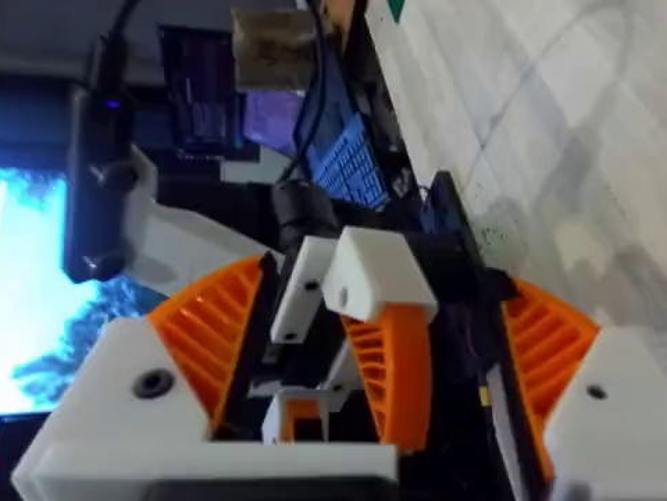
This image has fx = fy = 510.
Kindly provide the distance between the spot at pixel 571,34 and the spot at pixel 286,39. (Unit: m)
Around 1.213m.
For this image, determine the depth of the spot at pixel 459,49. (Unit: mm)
Roughly 485mm.
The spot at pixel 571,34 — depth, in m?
Approximately 0.320m.
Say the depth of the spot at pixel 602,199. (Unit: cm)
It's about 29.3cm away.
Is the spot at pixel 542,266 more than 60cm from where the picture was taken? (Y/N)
N
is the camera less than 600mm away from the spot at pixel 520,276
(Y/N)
Y
